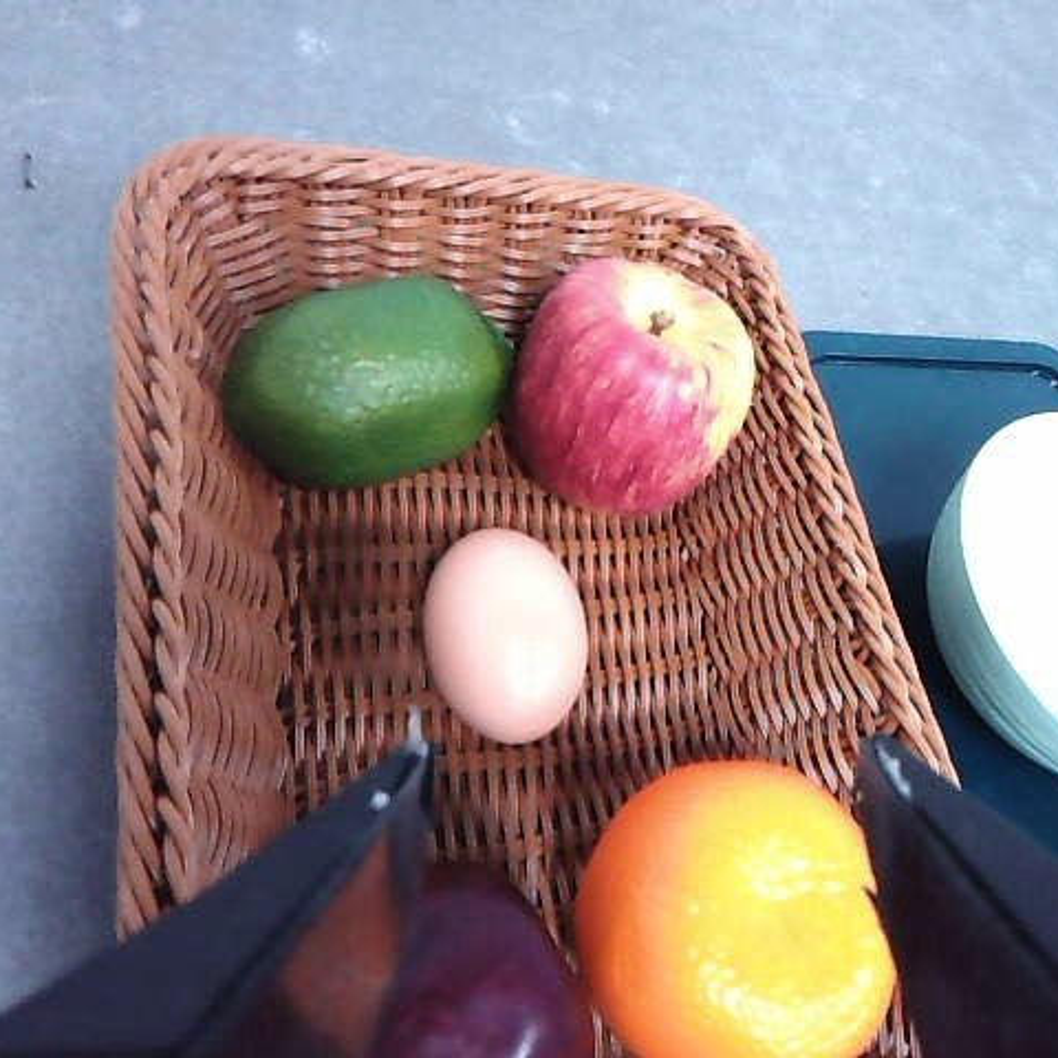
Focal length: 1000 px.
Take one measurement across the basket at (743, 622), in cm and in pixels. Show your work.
Real span ~ 19.7 cm
Edge pixels: (117, 539), (866, 534)
Apparent span = sqrt((866 - 117)**2 + (539 - 534)**2) = 749 px
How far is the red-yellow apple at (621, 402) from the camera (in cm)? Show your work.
Real span ~ 7.5 cm
Edge pixels: (572, 501), (684, 279)
Apparent span = sqrt((684 - 572)**2 + (501 - 279)**2) = 249 px
Distance = focal length * real span / apparent span = 1000 * 7.5 / 249 = 30.1 cm
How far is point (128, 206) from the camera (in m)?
0.263
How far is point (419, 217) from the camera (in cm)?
30.7
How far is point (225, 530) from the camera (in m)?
0.254
